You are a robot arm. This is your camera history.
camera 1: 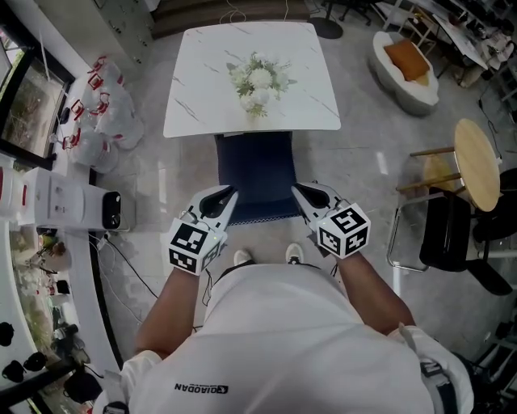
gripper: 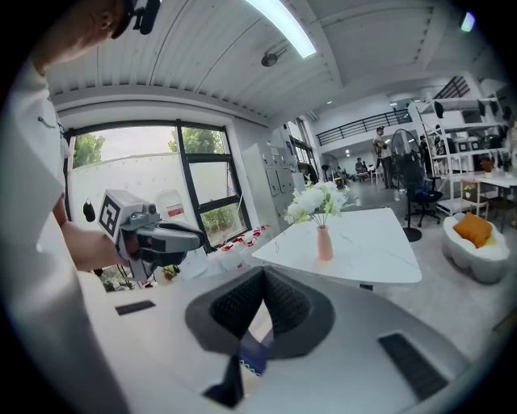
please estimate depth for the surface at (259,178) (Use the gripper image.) 6.4 feet
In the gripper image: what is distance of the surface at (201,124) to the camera 6.0 feet
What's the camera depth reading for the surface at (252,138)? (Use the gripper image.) 7.8 feet
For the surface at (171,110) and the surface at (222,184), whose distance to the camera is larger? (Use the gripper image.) the surface at (222,184)
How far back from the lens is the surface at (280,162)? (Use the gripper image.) 7.2 feet
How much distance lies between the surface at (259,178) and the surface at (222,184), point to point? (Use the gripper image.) 2.4 feet
